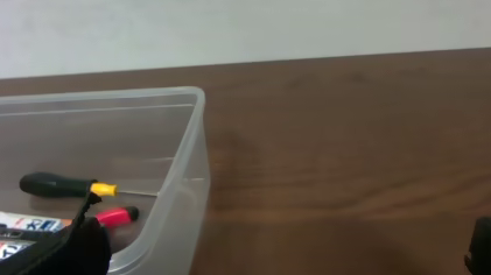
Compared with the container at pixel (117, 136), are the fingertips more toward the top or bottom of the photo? Bottom
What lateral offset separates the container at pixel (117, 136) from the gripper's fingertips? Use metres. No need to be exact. Left by 0.16m
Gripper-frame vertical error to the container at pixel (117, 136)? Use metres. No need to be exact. Down by 0.10m
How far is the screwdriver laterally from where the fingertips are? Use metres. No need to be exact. Left by 0.23m
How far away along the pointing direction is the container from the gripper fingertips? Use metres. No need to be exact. 0.24m
